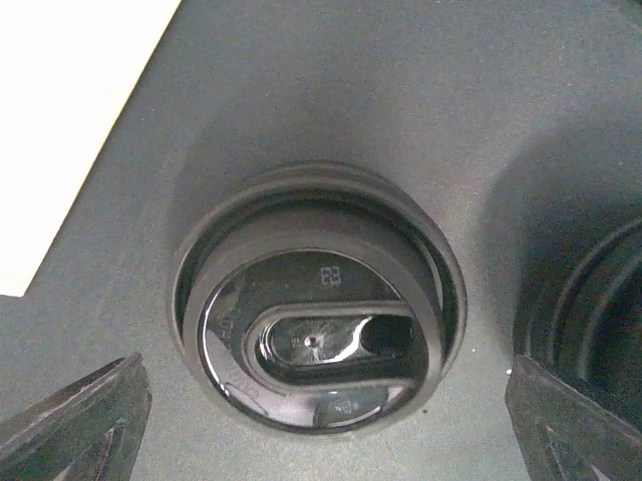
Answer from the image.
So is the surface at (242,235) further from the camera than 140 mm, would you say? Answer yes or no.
No
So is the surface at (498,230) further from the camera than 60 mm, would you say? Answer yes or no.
Yes
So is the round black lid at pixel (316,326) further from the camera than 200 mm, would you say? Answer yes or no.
No
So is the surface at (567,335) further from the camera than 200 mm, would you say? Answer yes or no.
No
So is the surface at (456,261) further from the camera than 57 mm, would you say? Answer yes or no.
Yes
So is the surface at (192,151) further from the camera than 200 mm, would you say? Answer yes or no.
No
